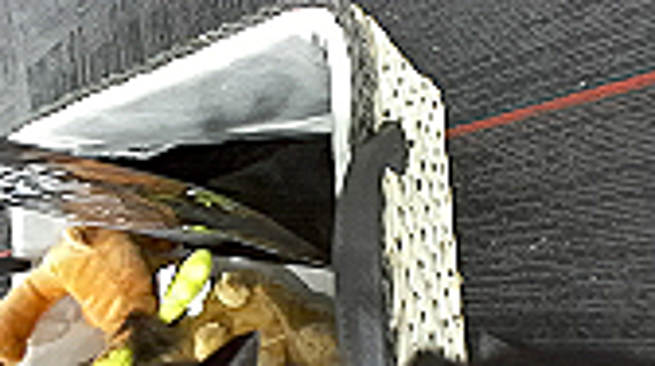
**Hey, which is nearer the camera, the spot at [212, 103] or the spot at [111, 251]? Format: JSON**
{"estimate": "spot at [212, 103]"}

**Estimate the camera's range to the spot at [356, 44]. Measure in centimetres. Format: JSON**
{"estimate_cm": 16.4}

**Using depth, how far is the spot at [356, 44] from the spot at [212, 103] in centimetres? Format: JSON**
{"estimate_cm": 14.2}

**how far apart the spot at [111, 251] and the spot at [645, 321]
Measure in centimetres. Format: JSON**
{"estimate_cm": 44.2}

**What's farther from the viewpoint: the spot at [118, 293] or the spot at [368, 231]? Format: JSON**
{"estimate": "spot at [118, 293]"}

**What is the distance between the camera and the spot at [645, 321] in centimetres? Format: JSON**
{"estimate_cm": 23.0}

